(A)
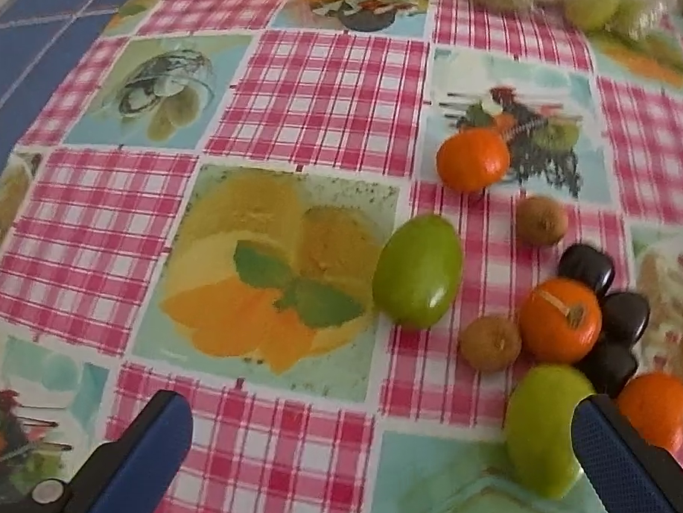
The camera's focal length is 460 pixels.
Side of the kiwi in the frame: right.
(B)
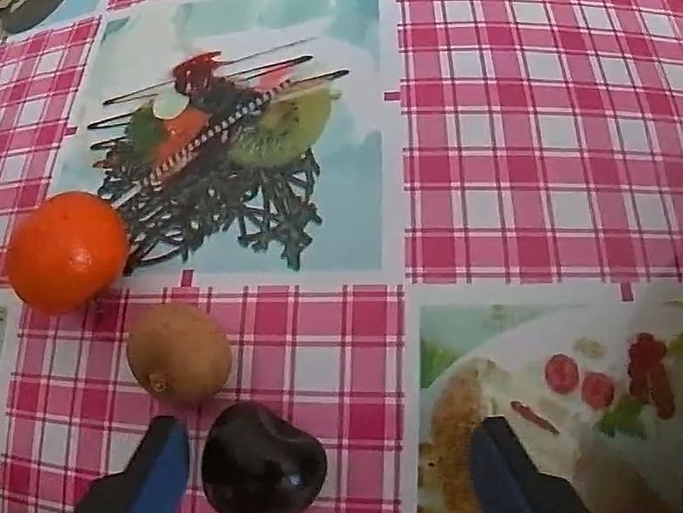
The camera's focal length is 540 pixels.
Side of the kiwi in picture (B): left.
